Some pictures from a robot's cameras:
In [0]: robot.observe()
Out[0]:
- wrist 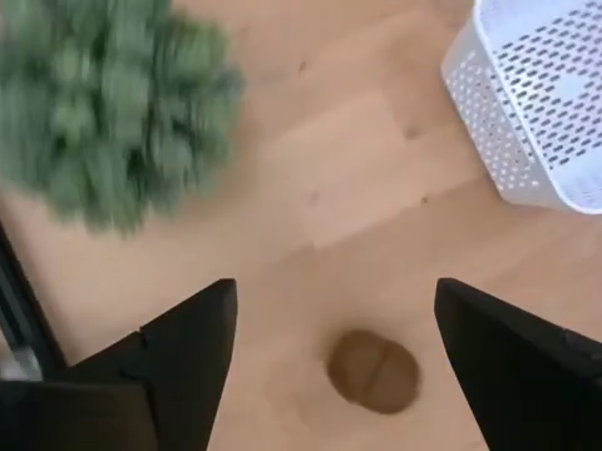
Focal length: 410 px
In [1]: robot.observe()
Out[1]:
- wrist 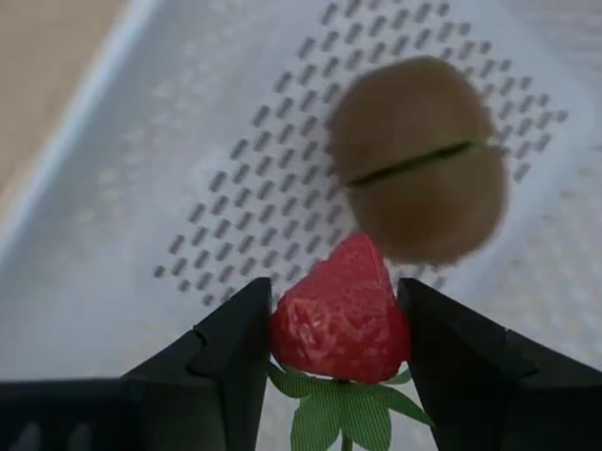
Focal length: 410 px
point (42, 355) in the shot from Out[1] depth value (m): 0.159
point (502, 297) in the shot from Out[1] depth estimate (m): 0.170
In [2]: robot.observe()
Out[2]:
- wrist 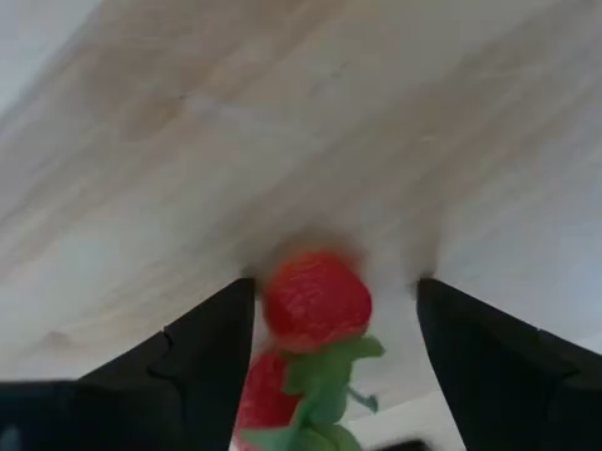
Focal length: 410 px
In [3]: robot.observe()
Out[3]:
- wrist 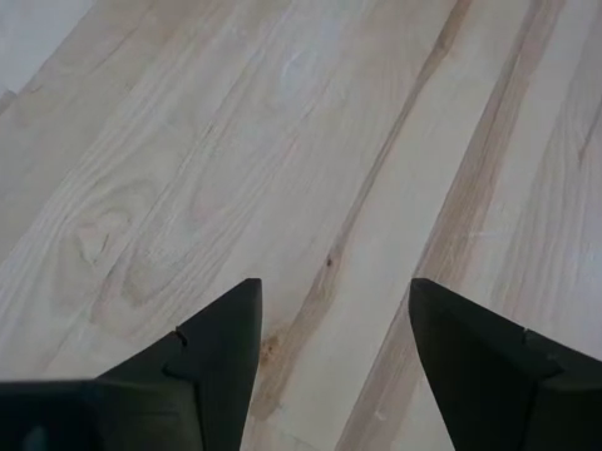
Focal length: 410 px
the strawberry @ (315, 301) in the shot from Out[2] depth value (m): 0.095
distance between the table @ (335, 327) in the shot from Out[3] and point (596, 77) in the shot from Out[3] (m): 0.242
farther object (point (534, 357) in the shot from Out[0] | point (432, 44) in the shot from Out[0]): point (432, 44) in the shot from Out[0]
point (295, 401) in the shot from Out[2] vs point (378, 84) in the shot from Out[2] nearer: point (378, 84) in the shot from Out[2]
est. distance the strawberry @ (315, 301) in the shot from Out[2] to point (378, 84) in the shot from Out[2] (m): 0.050
